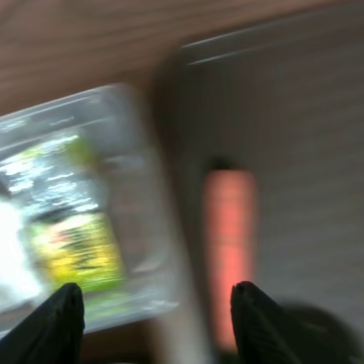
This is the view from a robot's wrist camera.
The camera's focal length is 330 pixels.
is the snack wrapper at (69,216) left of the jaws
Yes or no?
yes
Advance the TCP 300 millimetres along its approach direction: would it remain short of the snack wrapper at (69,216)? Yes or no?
no
